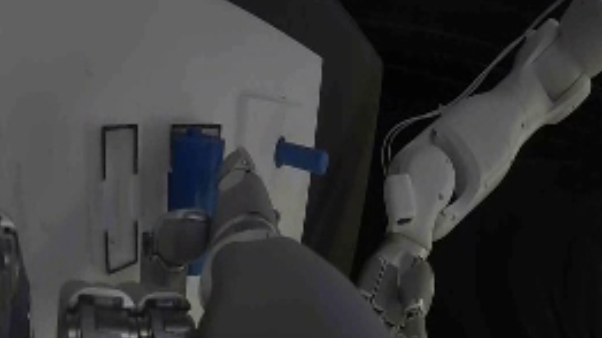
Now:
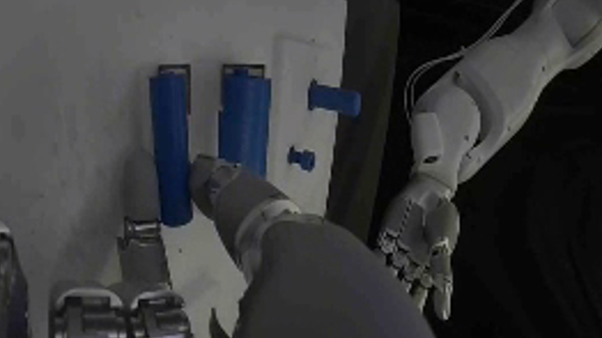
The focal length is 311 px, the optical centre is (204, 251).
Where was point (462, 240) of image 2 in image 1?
[438, 300]
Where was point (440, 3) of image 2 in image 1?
[424, 61]
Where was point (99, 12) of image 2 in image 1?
[52, 70]
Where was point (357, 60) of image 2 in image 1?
[333, 119]
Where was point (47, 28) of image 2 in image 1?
out of view
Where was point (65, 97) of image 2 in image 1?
[14, 152]
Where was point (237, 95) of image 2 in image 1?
[189, 155]
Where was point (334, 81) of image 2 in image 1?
[305, 139]
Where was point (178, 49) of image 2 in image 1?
[133, 108]
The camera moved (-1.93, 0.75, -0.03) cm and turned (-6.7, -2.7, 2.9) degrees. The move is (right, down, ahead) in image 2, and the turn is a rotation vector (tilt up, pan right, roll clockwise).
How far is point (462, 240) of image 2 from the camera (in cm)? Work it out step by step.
Same point in image 1: (438, 300)
Lens distortion: too large to triangulate
Depth ≈ 71.8 cm
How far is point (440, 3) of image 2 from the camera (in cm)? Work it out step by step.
Same point in image 1: (424, 61)
Lens distortion: too large to triangulate
Depth ≈ 76.1 cm
